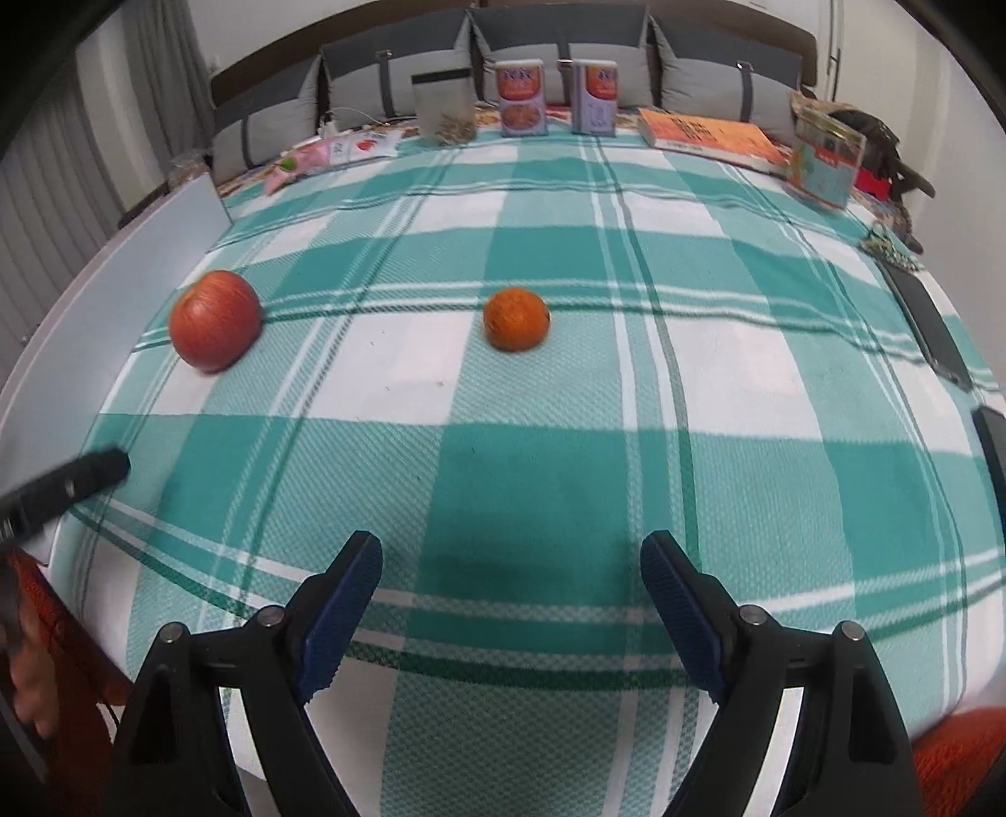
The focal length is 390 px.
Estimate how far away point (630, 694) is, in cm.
10.0
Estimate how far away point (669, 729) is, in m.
0.09
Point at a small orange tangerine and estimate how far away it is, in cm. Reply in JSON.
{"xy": [516, 318], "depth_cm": 17.0}
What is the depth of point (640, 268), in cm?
21.7
